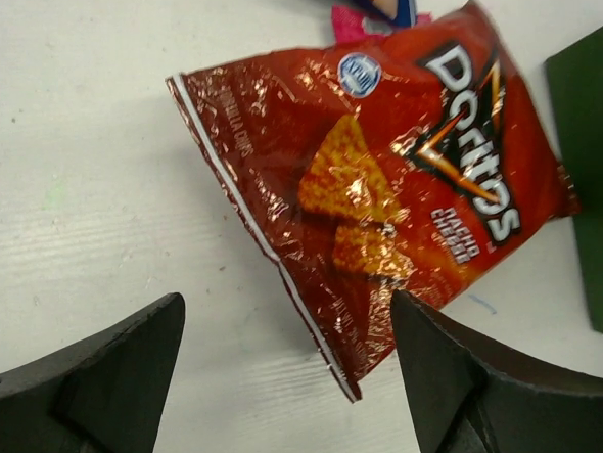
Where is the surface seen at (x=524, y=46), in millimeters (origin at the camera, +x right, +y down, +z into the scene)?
(177, -143, 311)

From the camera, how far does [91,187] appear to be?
9.15 inches

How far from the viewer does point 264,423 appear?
232mm

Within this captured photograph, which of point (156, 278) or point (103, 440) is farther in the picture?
point (156, 278)

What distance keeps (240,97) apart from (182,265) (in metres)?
0.104

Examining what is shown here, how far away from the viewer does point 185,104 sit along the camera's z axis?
0.184 metres

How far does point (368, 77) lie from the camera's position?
8.23 inches

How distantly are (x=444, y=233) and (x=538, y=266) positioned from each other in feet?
0.361

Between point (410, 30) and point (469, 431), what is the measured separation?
225 millimetres

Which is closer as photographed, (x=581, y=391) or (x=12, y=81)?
(x=581, y=391)

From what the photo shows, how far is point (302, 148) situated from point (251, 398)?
0.147 meters

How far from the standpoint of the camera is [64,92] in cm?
23.7

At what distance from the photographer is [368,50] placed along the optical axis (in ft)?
0.704

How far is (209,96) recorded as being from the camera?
0.611ft

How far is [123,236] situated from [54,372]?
0.536 ft

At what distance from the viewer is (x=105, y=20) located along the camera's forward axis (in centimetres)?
24.8

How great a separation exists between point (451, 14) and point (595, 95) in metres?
0.114

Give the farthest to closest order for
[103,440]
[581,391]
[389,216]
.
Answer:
1. [389,216]
2. [103,440]
3. [581,391]

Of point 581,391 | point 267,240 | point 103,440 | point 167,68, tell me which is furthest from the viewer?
point 167,68

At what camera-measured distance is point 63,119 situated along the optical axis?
23.5 centimetres

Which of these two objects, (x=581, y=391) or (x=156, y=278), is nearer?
(x=581, y=391)

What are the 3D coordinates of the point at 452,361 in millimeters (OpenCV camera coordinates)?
(34, 31, 89)

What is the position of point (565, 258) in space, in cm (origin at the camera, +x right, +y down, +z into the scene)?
(19.8, 2.4, 29.1)
